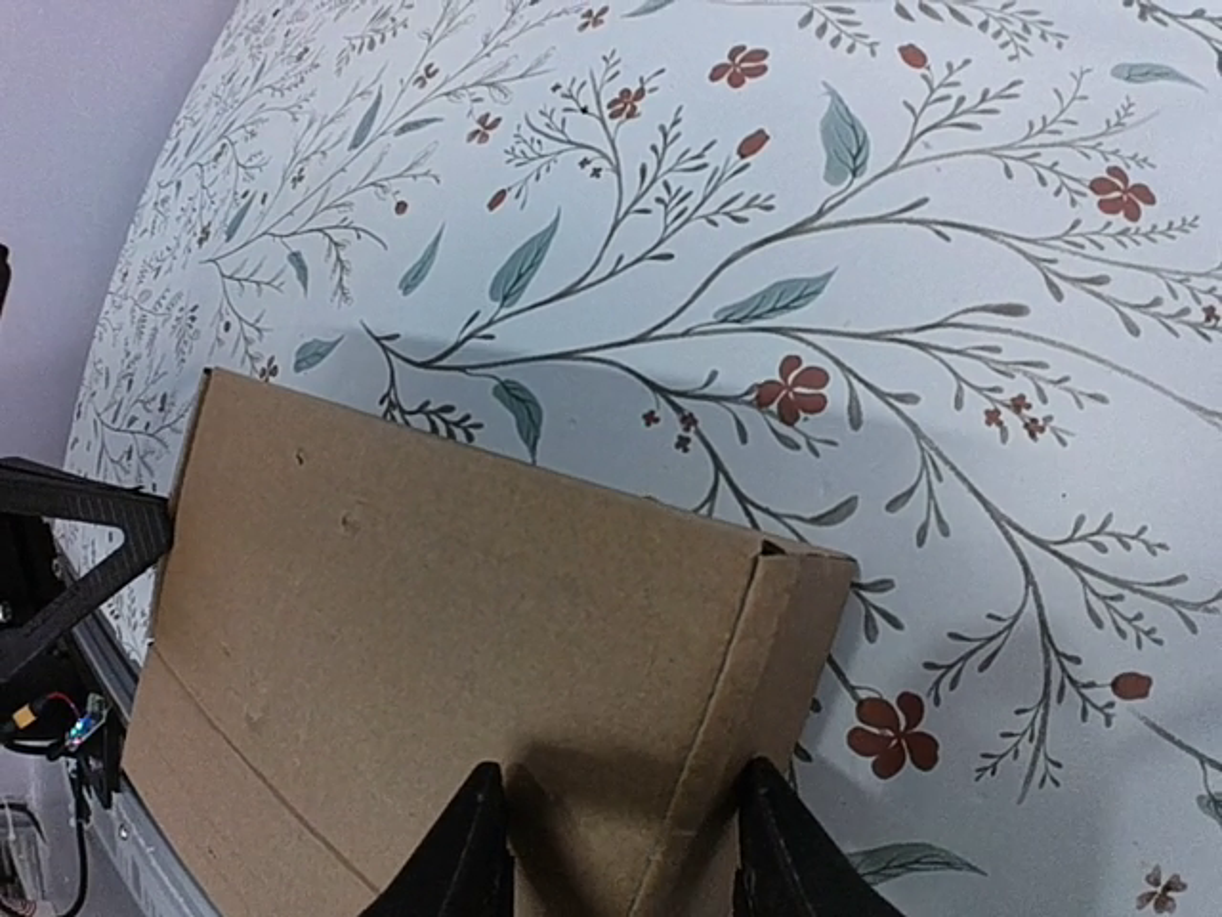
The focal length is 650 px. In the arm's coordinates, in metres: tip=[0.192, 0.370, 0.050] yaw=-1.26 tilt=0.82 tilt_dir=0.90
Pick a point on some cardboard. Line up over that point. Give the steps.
Cardboard: at (396, 606)
Spot straight below the gripper: (621, 790)
Error right in the picture ≈ -0.040 m
Error up in the picture ≈ 0.030 m
Picture right, in the arm's axes = (cos(yaw), sin(yaw)) = (cos(-1.26), sin(-1.26)) = (0.306, -0.952)
Picture up, in the arm's axes = (-sin(yaw), cos(yaw)) = (0.952, 0.306)
Move = error right · picture right + error up · picture up = -0.040 · (0.306, -0.952) + 0.030 · (0.952, 0.306) = (0.016, 0.047) m
Goal = tip + move = (0.192, 0.370) + (0.016, 0.047) = (0.208, 0.417) m
Length of the move = √(0.016² + 0.047²) = 0.050 m
Lined up before the move (within 0.02 m)? 0.050 ≥ 0.02, so no
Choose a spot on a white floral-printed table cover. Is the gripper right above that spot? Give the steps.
White floral-printed table cover: at (854, 276)
Spot straight below the gripper: (621, 790)
Error right in the picture ≈ 0.037 m
Error up in the picture ≈ 0.097 m
Picture right, in the arm's axes = (cos(yaw), sin(yaw)) = (cos(-1.26), sin(-1.26)) = (0.306, -0.952)
Picture up, in the arm's axes = (-sin(yaw), cos(yaw)) = (0.952, 0.306)
Move = error right · picture right + error up · picture up = 0.037 · (0.306, -0.952) + 0.097 · (0.952, 0.306) = (0.104, -0.006) m
Goal = tip + move = (0.192, 0.370) + (0.104, -0.006) = (0.296, 0.364) m
Length of the move = √(0.104² + (-0.006)²) = 0.104 m
Lined up (within 0.02 m)? 0.104 ≥ 0.02, so no
